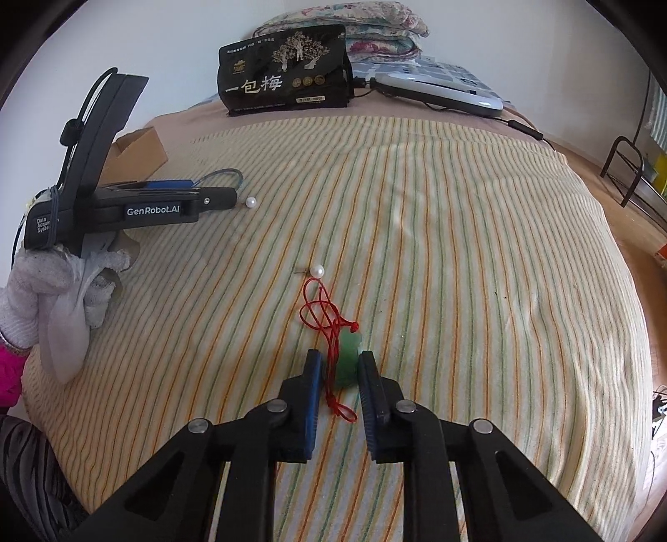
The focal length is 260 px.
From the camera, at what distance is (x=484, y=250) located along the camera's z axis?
0.504 feet

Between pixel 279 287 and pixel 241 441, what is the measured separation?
0.106 meters

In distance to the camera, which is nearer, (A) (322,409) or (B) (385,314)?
(A) (322,409)

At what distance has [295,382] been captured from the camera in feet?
0.291

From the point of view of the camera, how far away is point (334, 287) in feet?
0.488

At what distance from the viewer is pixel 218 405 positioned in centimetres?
11.5

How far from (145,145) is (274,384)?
0.369 m

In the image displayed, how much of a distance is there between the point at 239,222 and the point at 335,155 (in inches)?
4.56

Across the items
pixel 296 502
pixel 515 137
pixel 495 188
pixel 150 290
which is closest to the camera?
pixel 296 502

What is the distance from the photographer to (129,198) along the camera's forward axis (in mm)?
103

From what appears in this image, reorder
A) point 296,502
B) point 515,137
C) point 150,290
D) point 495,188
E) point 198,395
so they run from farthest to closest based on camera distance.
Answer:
point 515,137 > point 495,188 > point 150,290 > point 198,395 > point 296,502

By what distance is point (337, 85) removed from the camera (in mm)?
302

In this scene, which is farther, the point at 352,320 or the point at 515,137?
the point at 515,137

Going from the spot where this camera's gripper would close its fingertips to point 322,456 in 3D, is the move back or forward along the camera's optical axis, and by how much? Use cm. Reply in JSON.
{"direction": "back", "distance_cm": 2.9}

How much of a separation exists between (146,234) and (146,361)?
0.137 m

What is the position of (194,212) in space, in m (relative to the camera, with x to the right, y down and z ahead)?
(-0.090, -0.050, 0.140)

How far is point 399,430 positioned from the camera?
6.6 cm

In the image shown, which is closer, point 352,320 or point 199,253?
point 352,320

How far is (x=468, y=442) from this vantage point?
0.056 m

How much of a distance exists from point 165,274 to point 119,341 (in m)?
0.065

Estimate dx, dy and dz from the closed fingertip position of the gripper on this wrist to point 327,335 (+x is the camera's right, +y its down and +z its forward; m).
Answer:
(-0.006, -0.013, 0.004)

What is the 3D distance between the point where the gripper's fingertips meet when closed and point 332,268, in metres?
0.057

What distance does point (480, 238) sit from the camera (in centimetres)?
15.9

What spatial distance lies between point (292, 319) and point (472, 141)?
0.290 metres

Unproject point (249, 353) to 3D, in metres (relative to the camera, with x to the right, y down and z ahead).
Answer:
(-0.046, 0.034, 0.131)

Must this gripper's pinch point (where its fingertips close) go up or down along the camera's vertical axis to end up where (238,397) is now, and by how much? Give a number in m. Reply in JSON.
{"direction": "down", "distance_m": 0.019}

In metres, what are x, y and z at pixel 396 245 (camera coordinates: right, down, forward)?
(0.039, -0.029, 0.162)
